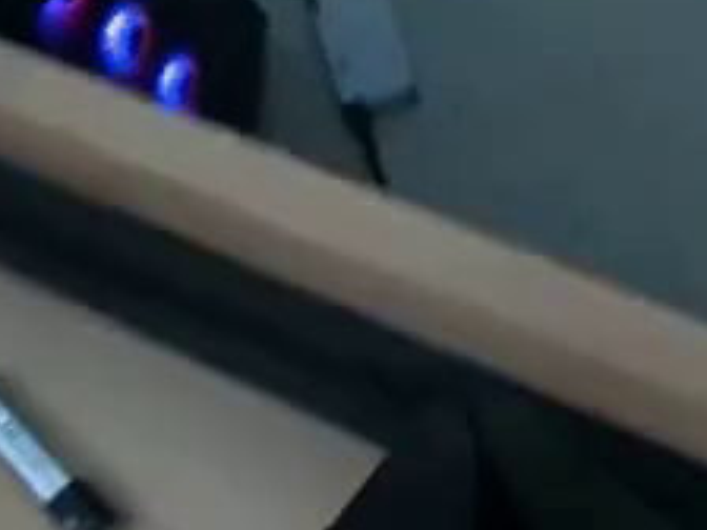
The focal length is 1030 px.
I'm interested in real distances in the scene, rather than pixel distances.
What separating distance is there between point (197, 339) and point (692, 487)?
0.094 m

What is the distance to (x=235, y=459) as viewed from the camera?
0.650 feet

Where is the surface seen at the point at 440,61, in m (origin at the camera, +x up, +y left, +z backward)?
(0.208, -0.089, -1.055)

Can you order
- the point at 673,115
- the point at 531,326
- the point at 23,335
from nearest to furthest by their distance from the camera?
the point at 531,326 → the point at 23,335 → the point at 673,115

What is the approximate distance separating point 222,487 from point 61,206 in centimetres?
6.3

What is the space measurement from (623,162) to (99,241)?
86.7 cm

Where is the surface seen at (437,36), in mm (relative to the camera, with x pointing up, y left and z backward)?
(236, -87, -1062)

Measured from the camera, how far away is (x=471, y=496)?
83 mm

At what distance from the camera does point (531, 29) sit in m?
1.042

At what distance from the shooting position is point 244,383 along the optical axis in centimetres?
20.0

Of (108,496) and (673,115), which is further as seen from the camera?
(673,115)

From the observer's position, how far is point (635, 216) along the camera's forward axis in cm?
98.8

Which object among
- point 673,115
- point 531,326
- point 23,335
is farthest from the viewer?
point 673,115

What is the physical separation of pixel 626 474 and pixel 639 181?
861 mm

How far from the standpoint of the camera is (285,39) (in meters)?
1.045

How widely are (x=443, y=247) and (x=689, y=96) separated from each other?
876 mm

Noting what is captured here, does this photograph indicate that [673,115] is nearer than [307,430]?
No

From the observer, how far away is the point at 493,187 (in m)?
1.019

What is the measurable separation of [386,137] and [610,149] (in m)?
0.222

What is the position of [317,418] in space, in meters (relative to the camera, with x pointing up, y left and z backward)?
(-0.029, 0.007, -0.196)

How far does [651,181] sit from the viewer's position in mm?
992

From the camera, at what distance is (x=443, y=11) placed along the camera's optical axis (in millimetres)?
1067
